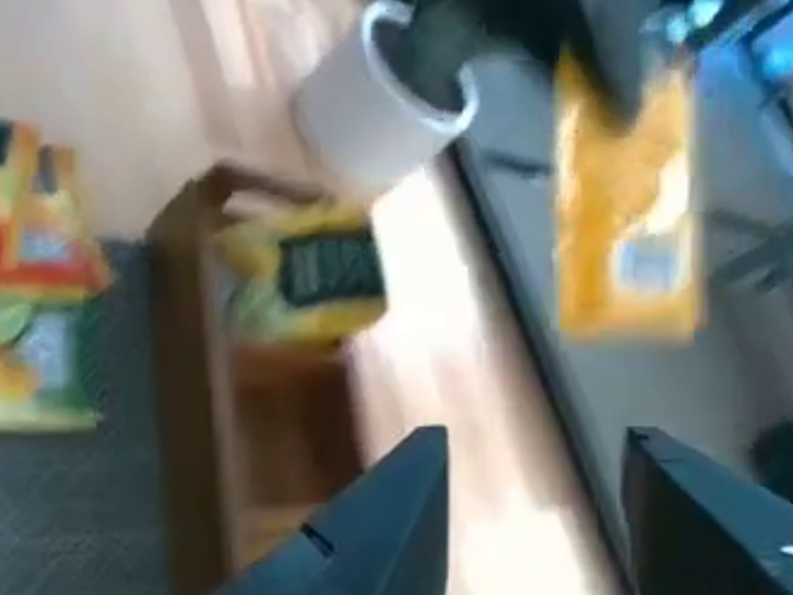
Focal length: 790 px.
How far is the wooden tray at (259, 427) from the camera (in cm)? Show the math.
Physical span ≈ 8.5 cm
Edges: (158, 387), (348, 371)
Span in pixels = √((348 - 158)² + (387 - 371)²) = 191 px
Distance = focal length · physical span / span in pixels = 790 · 8.5 / 191 = 35.2 cm
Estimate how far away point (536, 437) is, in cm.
53.0
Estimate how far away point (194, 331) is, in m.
0.335
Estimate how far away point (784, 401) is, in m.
3.116
